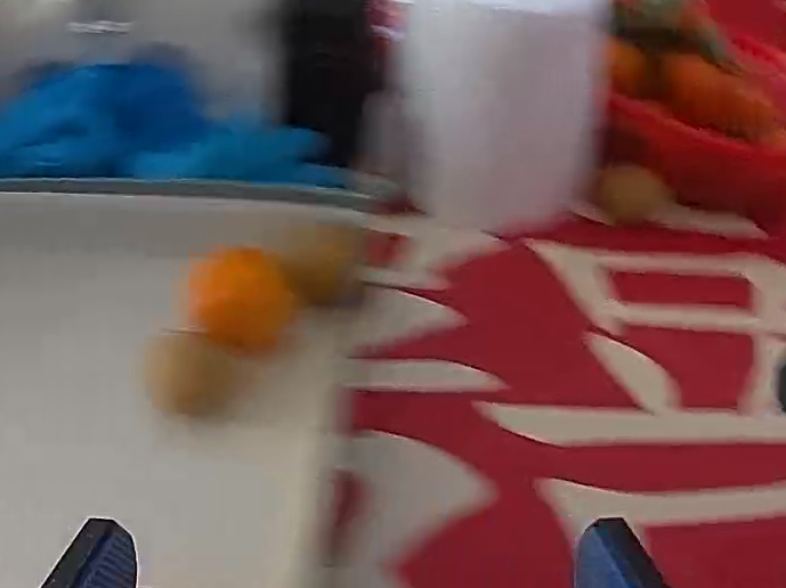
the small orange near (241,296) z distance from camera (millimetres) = 212
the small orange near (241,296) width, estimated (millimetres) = 34
